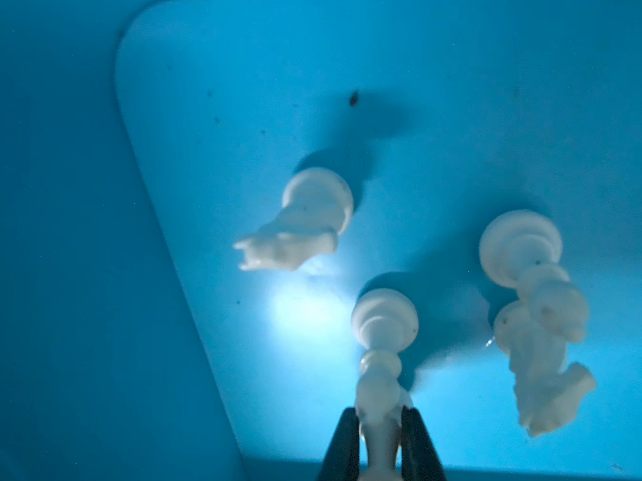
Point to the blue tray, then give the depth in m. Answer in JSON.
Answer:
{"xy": [56, 208], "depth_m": 0.075}

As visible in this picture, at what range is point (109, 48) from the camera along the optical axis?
0.082 m

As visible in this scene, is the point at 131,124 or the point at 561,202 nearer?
the point at 561,202

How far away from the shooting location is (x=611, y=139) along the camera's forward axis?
0.206ft

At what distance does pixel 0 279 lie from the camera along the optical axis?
66 mm

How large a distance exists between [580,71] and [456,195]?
0.116 ft

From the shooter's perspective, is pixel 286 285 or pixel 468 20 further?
pixel 286 285

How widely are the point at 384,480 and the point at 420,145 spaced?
7.6 centimetres

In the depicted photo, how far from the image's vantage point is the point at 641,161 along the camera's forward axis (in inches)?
2.46

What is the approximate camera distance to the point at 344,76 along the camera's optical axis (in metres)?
0.073

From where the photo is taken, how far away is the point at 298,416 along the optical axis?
0.123 m

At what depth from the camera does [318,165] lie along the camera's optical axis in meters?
0.083

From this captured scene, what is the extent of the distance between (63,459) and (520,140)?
0.115m

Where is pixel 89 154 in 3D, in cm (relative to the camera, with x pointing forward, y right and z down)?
(8.2, -5.0, -1.8)

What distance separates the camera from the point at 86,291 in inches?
3.15

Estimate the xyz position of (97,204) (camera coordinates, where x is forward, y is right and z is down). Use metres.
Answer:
(0.083, -0.049, -0.008)

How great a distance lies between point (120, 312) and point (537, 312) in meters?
0.094

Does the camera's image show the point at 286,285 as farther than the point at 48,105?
Yes
